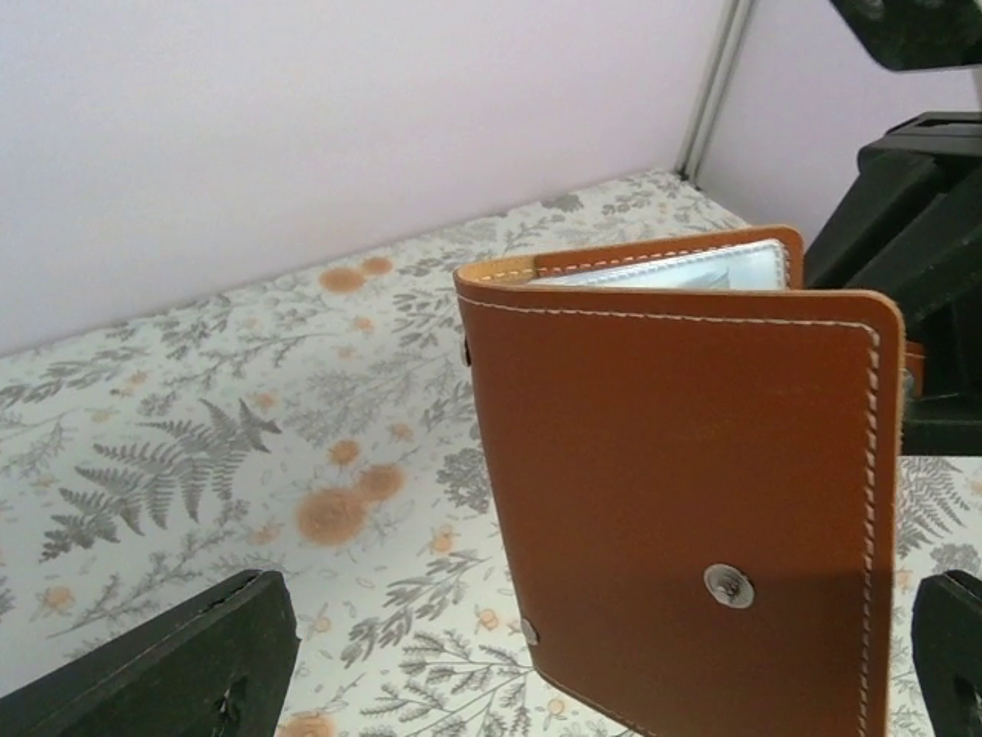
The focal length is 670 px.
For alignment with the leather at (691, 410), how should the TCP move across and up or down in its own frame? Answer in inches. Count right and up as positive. +0.5, +0.9
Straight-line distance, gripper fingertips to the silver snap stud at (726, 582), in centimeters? 2.9
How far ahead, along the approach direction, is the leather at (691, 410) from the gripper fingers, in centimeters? 1.9
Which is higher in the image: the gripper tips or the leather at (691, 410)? the leather at (691, 410)
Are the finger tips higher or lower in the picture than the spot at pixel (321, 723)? higher
